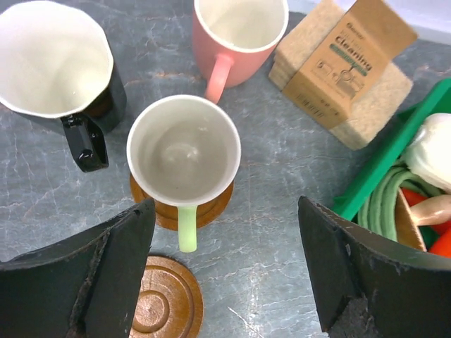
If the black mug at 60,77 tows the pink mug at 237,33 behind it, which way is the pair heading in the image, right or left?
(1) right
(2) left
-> 2
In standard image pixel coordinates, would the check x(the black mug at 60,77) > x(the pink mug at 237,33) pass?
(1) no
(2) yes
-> 1
